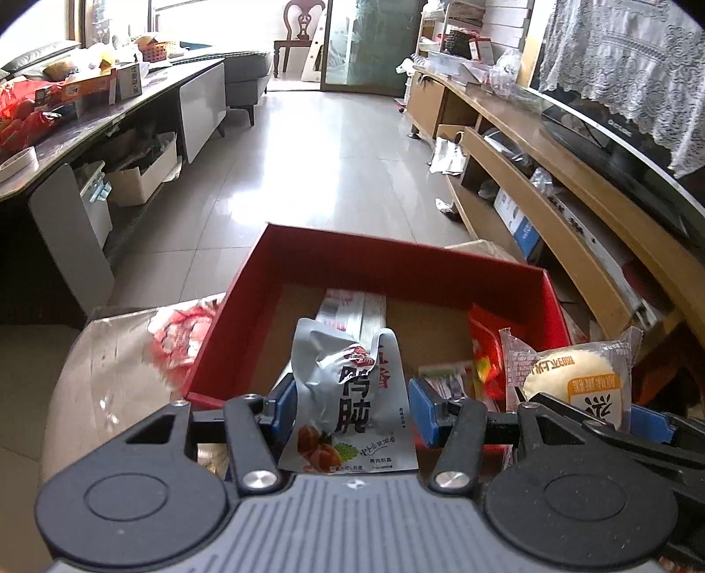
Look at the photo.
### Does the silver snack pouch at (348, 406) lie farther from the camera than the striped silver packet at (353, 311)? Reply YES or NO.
NO

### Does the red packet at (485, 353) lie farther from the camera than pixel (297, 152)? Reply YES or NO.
NO

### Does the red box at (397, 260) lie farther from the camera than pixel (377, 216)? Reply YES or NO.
NO

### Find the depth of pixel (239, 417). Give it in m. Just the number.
0.087

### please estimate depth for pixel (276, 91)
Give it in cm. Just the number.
198.0

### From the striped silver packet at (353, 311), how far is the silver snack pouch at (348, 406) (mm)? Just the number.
136

